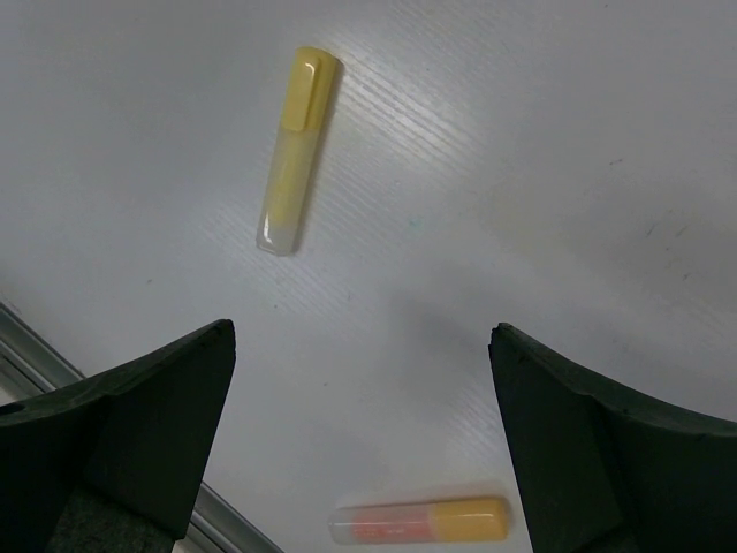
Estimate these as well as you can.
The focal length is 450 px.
1. Give the depth of the orange marker at pixel x=420, y=521 relative to the camera.
[1] 14 centimetres
[2] 28 centimetres
2
2. Looking at this photo, what's the depth of the yellow marker at pixel x=297, y=150?
[1] 54 centimetres
[2] 6 centimetres
[3] 12 centimetres
[4] 25 centimetres
4
3. How far into the scene is pixel x=450, y=46, counting from the camera?
[1] 98 centimetres
[2] 202 centimetres
[3] 23 centimetres
[4] 48 centimetres
3
4. Depth to pixel x=372, y=478, please.
[1] 7 centimetres
[2] 30 centimetres
[3] 12 centimetres
[4] 19 centimetres
2
5. Distance of the yellow marker at pixel x=297, y=150 relative to the orange marker at pixel x=420, y=521?
[1] 10 centimetres
[2] 15 centimetres
[3] 6 centimetres
[4] 24 centimetres
4
